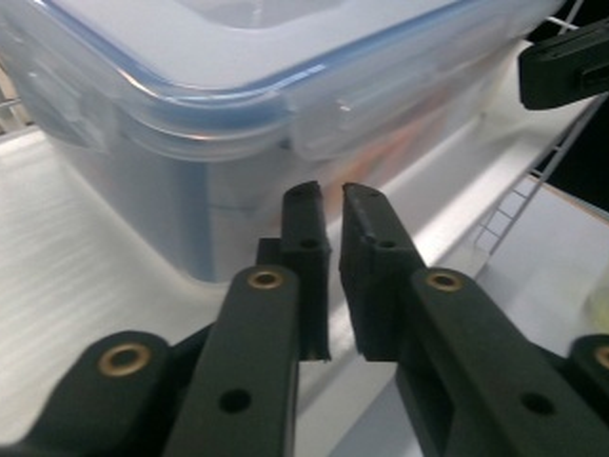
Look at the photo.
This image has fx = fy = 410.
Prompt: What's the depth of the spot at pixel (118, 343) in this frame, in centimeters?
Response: About 6.4 cm

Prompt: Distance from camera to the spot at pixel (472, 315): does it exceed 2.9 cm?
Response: Yes

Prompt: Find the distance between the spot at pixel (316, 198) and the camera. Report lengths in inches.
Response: About 4.4 in

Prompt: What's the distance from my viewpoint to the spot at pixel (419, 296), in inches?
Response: About 2.9 in

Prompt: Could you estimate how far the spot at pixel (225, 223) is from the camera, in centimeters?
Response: About 11.9 cm

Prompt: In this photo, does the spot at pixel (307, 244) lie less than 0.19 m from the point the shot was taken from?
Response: Yes

